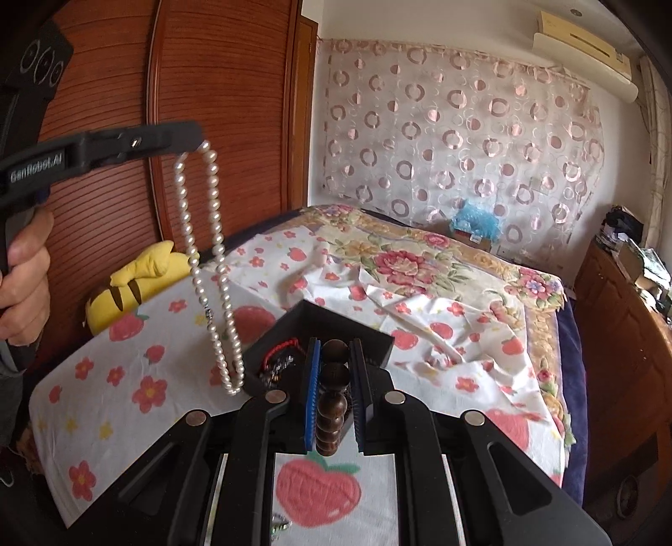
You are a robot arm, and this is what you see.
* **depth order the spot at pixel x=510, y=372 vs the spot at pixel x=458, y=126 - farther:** the spot at pixel x=458, y=126
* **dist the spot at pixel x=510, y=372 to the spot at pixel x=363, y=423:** 25.6in
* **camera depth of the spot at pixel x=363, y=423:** 2.8in
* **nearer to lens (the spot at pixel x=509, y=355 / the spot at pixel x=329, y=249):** the spot at pixel x=509, y=355
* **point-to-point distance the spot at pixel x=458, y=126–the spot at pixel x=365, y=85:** 31.3in
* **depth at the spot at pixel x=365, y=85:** 62.7in
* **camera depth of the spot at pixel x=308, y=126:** 77.4in
